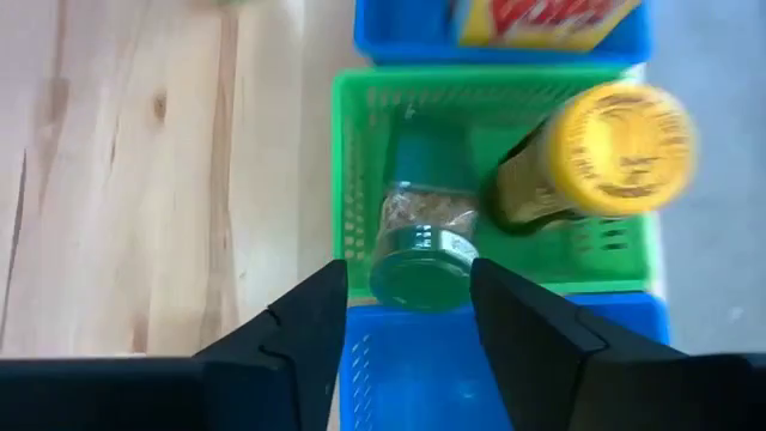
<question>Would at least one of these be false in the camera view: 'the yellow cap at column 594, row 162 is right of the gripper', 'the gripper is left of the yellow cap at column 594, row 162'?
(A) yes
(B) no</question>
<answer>(B)</answer>
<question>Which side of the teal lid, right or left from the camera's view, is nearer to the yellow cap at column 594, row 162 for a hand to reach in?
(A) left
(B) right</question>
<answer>(B)</answer>
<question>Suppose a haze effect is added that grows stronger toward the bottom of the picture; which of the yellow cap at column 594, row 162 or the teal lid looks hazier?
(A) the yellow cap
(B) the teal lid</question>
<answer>(B)</answer>
